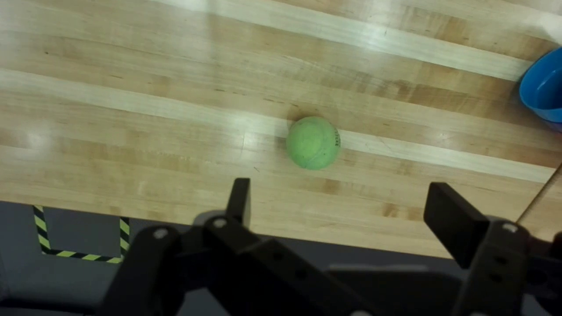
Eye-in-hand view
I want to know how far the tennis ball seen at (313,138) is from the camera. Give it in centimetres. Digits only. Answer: 36.1
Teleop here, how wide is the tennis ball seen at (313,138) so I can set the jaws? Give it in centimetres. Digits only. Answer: 6.2
